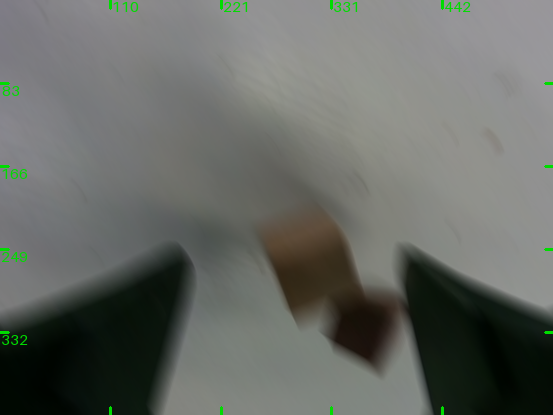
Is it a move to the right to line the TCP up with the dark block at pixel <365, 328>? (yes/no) Yes.
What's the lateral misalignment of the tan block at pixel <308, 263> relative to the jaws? Best guess: 0.7 cm to the right.
